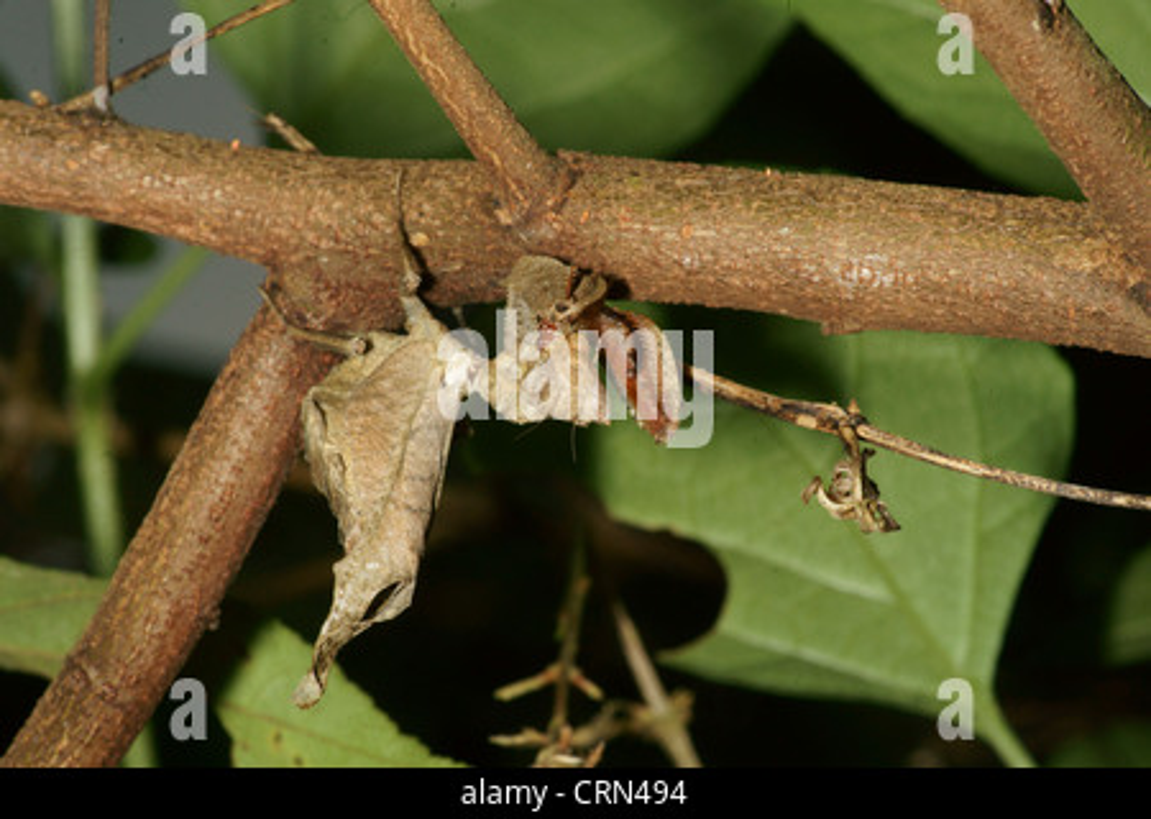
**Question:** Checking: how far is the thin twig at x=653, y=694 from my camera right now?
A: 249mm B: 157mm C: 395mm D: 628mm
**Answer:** B: 157mm

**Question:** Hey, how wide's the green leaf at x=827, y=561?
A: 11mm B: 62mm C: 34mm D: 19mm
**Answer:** C: 34mm

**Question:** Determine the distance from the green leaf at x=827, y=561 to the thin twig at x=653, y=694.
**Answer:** 18mm

